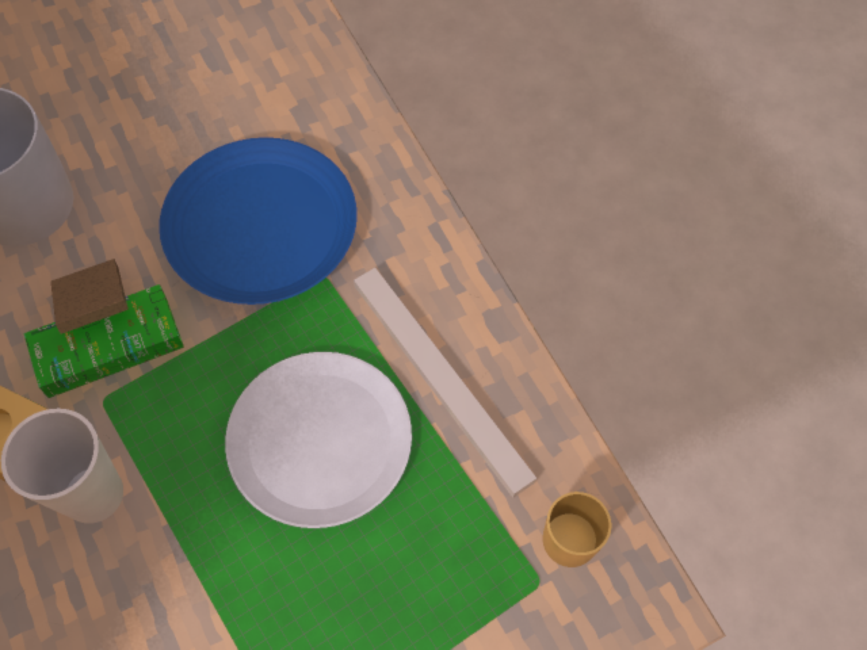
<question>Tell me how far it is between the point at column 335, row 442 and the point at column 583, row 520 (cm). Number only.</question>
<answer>20.4</answer>
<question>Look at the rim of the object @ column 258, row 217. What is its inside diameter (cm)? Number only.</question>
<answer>16.9</answer>
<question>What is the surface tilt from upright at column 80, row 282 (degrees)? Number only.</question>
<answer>63</answer>
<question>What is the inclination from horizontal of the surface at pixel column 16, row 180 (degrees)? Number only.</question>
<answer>90</answer>
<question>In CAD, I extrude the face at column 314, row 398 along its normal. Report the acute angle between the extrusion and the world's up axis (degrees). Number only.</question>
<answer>0</answer>
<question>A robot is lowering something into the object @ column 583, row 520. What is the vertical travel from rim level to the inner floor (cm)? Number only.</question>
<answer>4.6</answer>
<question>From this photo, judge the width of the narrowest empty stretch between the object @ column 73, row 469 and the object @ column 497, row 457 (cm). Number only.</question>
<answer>24.3</answer>
